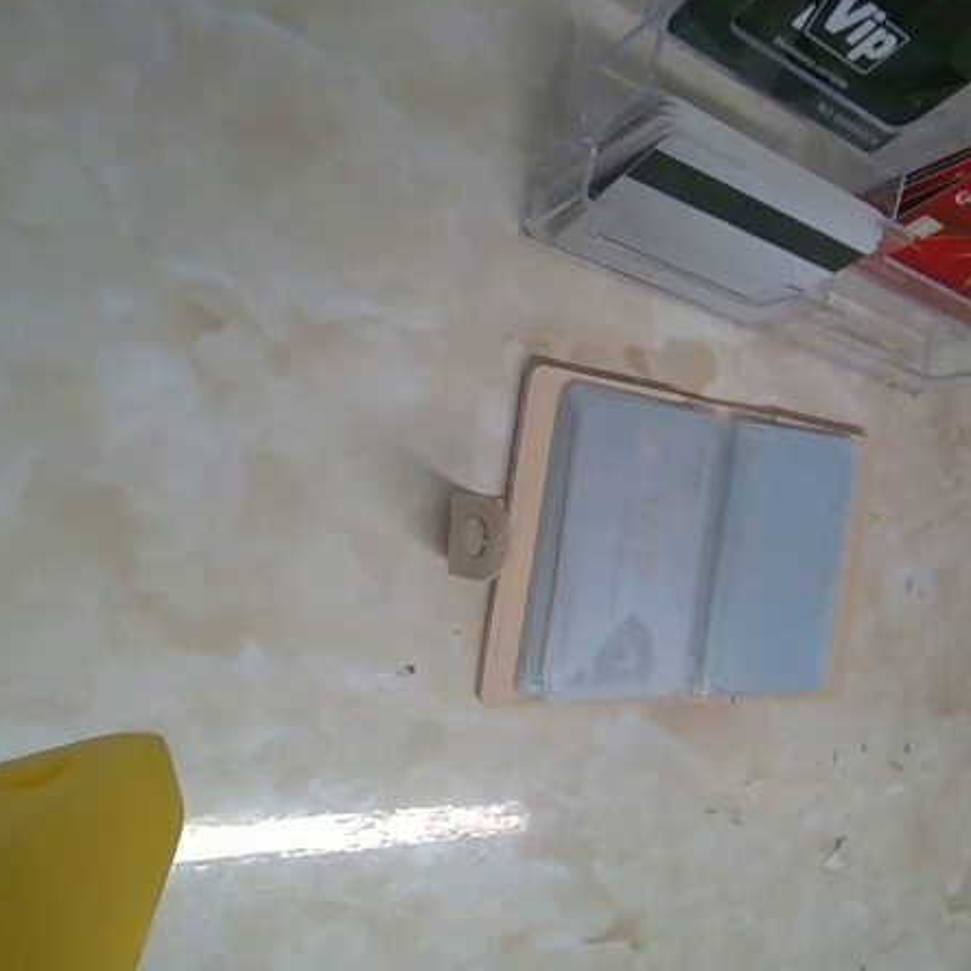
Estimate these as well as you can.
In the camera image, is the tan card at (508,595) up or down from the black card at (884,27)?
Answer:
down
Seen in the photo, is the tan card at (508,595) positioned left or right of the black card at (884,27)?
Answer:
left
